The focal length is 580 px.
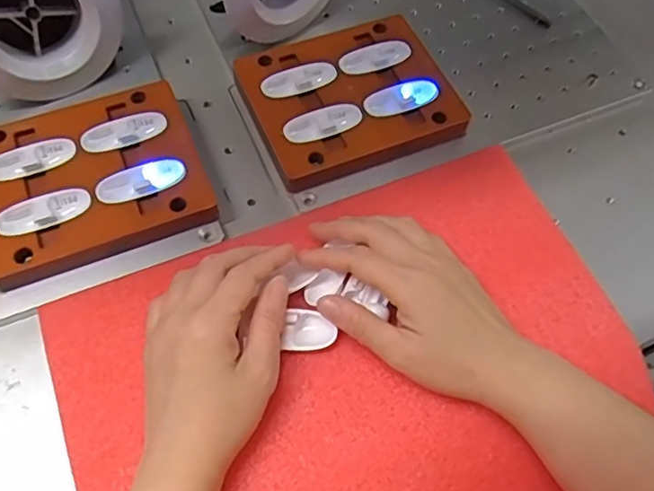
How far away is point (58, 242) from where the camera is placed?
0.37 meters

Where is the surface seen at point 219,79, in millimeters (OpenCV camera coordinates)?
(-88, -136, 470)

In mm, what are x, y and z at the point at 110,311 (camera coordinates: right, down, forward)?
(-138, 42, 366)

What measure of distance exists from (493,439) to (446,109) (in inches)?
9.19

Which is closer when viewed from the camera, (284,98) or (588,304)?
(588,304)

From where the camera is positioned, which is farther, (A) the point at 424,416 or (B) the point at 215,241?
(B) the point at 215,241

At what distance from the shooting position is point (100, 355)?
1.160 feet

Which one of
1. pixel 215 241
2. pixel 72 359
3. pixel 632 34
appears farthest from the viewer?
pixel 632 34

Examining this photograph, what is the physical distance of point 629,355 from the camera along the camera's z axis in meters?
0.37

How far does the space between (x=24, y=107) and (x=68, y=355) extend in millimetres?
209

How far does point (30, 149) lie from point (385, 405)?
295 millimetres

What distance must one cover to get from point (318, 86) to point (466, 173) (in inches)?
5.09

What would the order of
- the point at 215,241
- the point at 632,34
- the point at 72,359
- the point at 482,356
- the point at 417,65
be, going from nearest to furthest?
the point at 482,356
the point at 72,359
the point at 215,241
the point at 417,65
the point at 632,34

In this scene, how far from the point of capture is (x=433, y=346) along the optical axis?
0.33 metres

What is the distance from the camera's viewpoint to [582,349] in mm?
375

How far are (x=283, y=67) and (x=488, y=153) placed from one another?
0.17 meters

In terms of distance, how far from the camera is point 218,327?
0.31 meters

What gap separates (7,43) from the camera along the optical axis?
0.41 metres

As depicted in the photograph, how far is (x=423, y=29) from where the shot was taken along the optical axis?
50.0cm

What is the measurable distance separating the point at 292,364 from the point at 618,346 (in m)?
0.21

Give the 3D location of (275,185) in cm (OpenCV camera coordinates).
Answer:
(-3.8, -4.4, 42.6)

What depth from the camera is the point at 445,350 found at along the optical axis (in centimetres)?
32.3

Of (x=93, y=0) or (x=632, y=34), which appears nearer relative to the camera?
(x=93, y=0)
